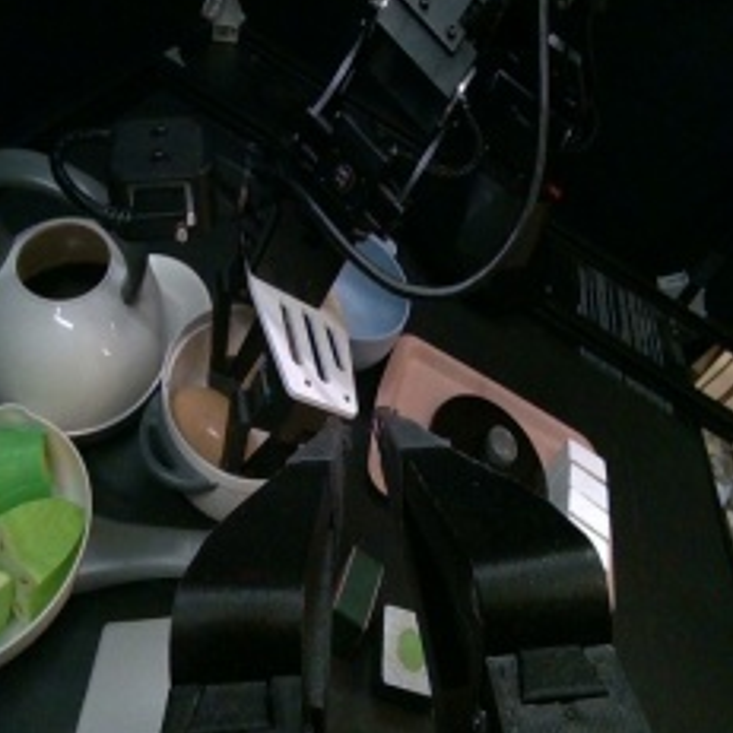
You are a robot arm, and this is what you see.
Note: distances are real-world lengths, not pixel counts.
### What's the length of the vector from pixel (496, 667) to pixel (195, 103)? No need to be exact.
approximately 0.62 meters

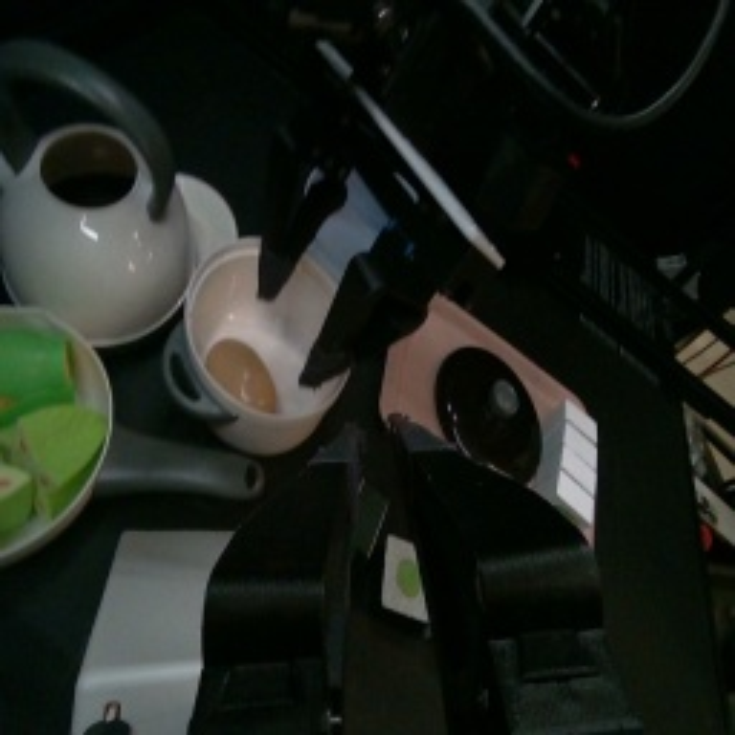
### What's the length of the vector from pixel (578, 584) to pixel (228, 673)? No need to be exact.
approximately 0.06 meters

